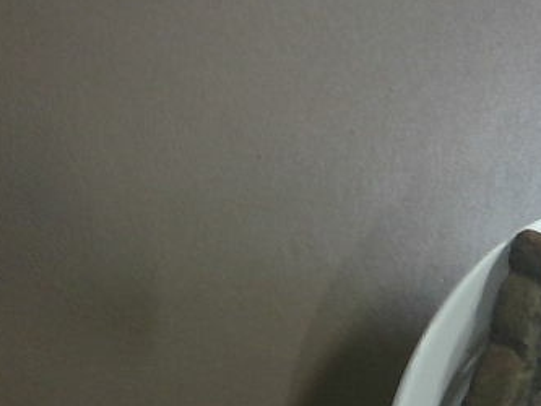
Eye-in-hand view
The point at 39,184 and the point at 359,236: how much farther off is the second one? Answer in a sentence.
Answer:
Measured from the camera, the point at 359,236 sits behind the point at 39,184 by 5.3 cm.
What's the camera depth reading for the point at 481,203? Answer in a sentence.
Answer:
The point at 481,203 sits 28.8 cm from the camera.
Depth reading at the point at 408,18? Answer in a sentence.
Answer:
From the viewpoint of this photo, the point at 408,18 is 27.2 cm away.
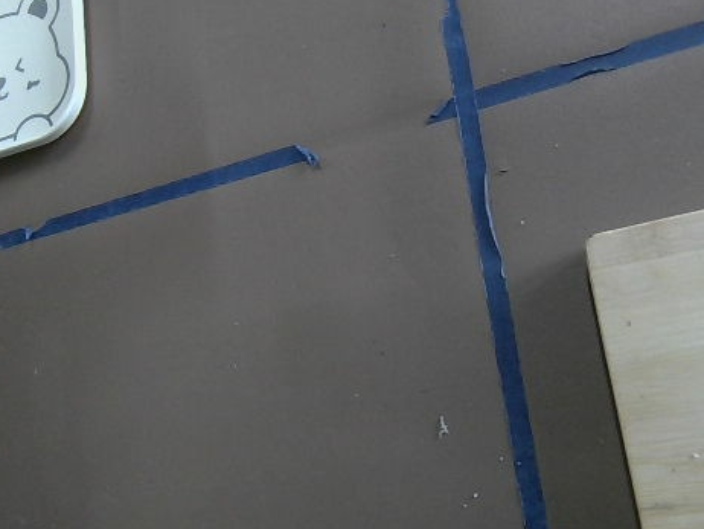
The point at 471,253 and the point at 2,243: how much farther off is the second one? Answer in a sentence.
Answer:
Measured from the camera, the point at 2,243 sits behind the point at 471,253 by 11.5 cm.
What's the camera depth reading for the point at 130,200? Answer in a sentence.
Answer:
The point at 130,200 sits 40.6 cm from the camera.
Depth reading at the point at 457,467? Answer in a sentence.
Answer:
From the viewpoint of this photo, the point at 457,467 is 31.0 cm away.
